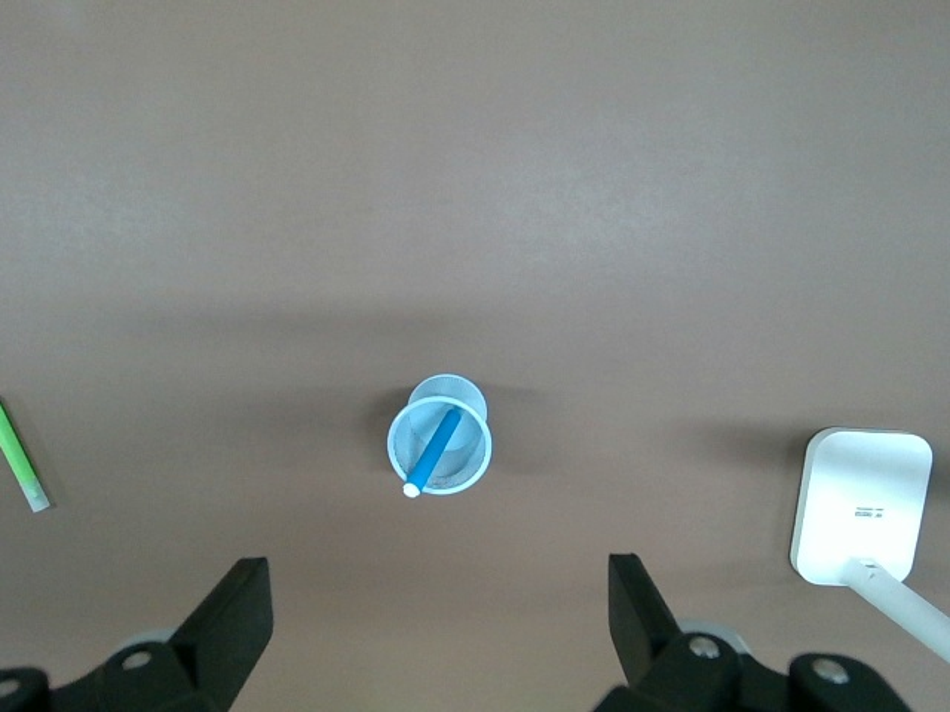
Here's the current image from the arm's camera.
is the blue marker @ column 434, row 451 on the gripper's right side No
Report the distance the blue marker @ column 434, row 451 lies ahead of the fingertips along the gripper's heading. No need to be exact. 34 centimetres forward.
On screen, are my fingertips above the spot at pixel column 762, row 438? No.
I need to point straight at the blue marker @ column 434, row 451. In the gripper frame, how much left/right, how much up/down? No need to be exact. 3 centimetres left and 6 centimetres down.
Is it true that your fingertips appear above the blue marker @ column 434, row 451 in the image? No.
